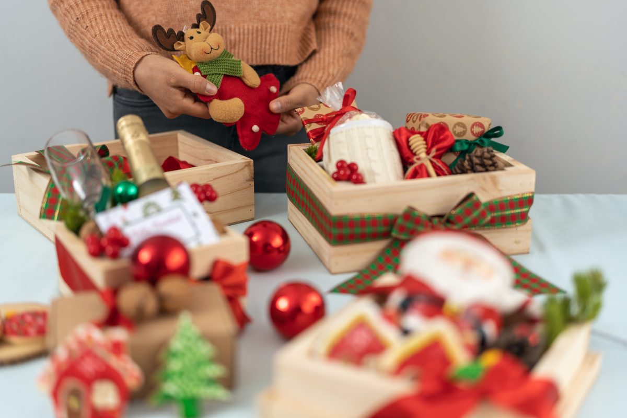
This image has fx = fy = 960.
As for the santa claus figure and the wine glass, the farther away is the wine glass.
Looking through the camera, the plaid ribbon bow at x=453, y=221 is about 1209 mm away.
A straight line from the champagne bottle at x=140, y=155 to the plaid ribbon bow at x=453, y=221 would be 395 mm long.
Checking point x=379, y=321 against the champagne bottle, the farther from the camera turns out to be the champagne bottle.
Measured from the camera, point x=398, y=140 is 1284 mm away.
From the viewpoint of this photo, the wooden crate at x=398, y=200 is 1204 mm away.
